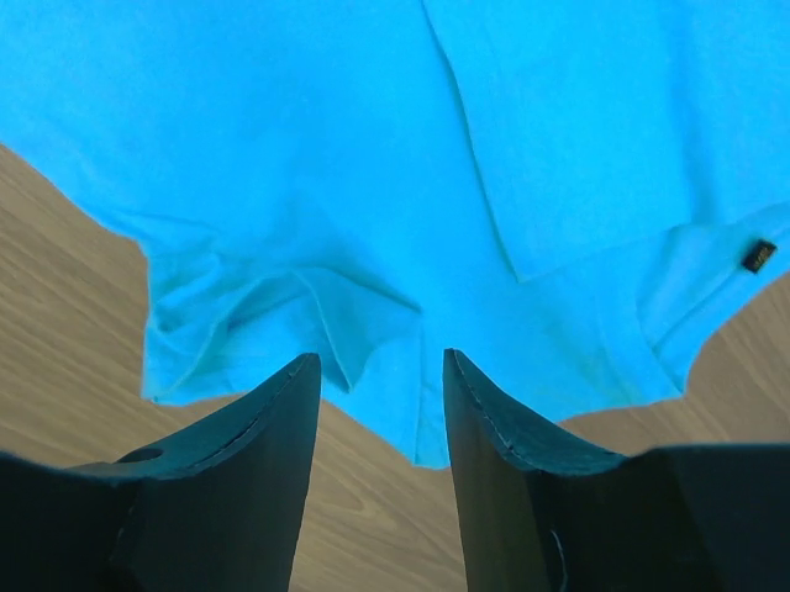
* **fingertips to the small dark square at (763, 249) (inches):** 8.4
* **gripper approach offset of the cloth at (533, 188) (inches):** 3.9
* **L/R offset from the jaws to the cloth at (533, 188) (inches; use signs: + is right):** 2.7
